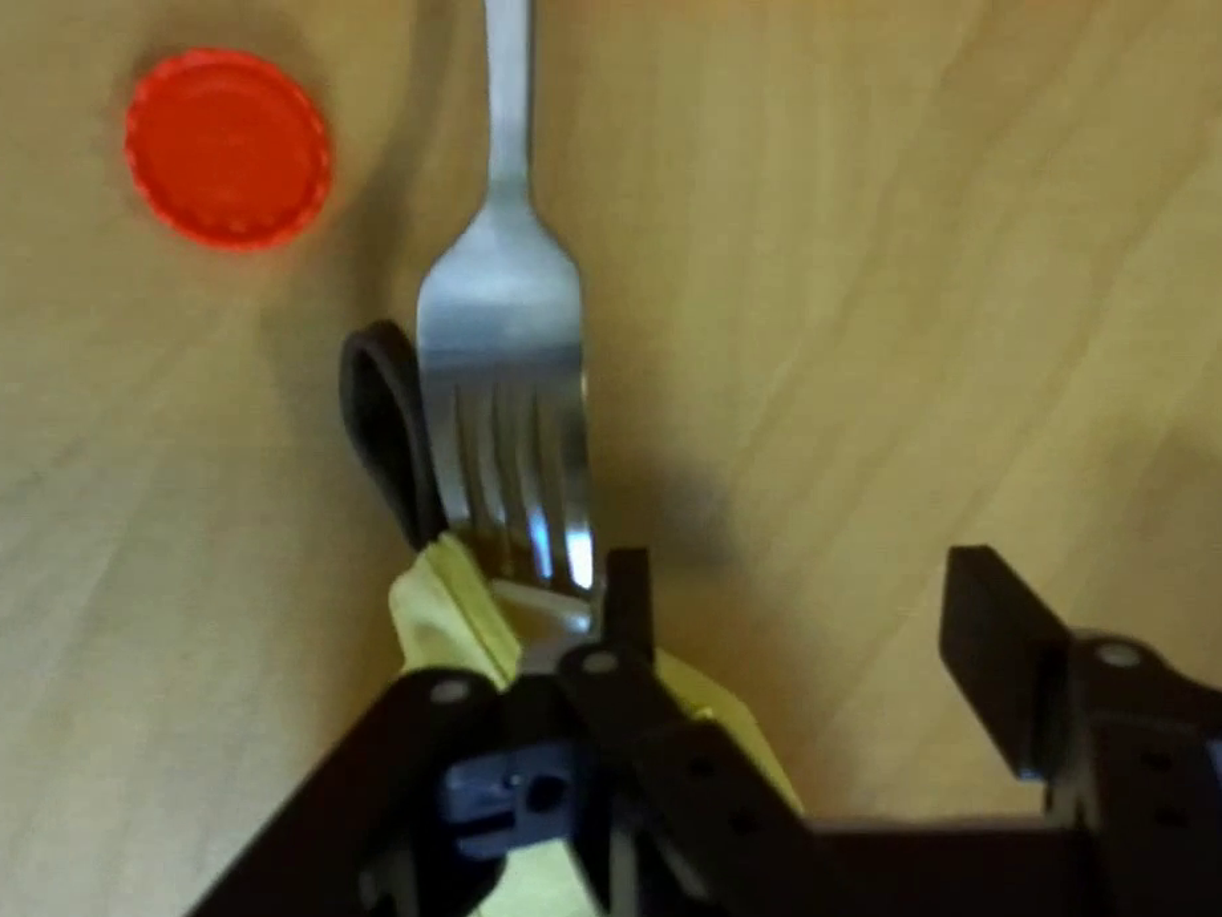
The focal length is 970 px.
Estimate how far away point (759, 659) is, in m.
0.203
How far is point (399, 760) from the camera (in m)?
0.103
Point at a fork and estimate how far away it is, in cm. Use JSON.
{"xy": [500, 287], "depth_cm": 15.7}
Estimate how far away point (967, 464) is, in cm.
20.5
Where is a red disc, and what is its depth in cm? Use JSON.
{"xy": [229, 154], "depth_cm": 16.0}
